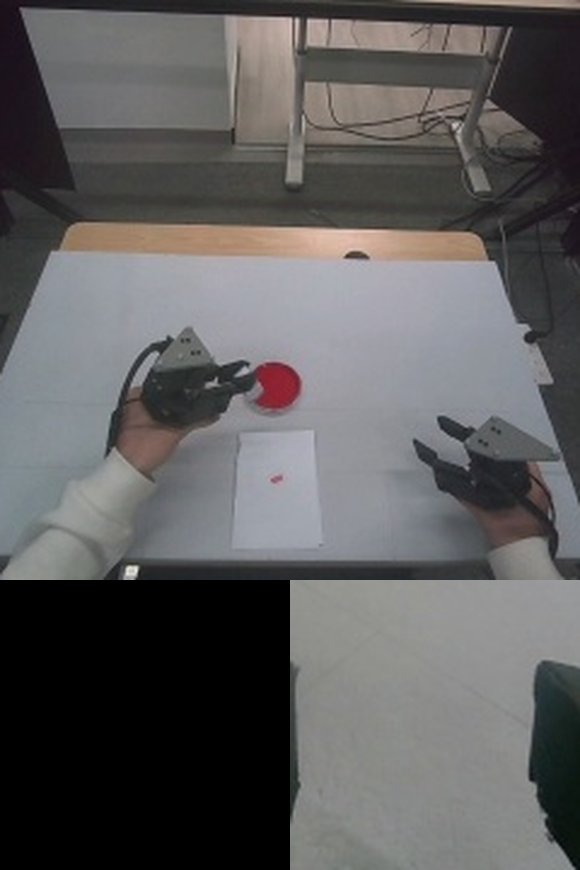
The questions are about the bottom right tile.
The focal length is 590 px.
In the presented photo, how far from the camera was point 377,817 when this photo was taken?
150mm

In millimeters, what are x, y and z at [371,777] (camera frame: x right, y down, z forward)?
(-17, 14, 157)

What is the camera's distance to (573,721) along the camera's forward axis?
9.0 centimetres

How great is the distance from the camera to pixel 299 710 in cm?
16.6

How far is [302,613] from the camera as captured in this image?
19.0cm

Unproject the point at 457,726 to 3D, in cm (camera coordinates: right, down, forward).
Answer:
(0.6, 0.0, 17.4)

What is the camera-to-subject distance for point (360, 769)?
0.158 meters

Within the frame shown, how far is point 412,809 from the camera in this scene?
0.154 metres

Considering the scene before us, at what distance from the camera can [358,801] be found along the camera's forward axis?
0.498 feet

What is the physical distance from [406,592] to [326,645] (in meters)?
0.040

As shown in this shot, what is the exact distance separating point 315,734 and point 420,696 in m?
0.035

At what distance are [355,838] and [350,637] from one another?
0.231 feet

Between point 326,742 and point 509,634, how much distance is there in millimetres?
77

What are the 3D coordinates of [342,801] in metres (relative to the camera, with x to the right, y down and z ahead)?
(-0.024, 0.020, 0.151)

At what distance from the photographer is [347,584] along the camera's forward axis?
20.3cm

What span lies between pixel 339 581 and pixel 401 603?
0.024 m

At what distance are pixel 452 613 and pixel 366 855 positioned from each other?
0.313 ft

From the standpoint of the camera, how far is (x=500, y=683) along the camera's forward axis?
188 mm
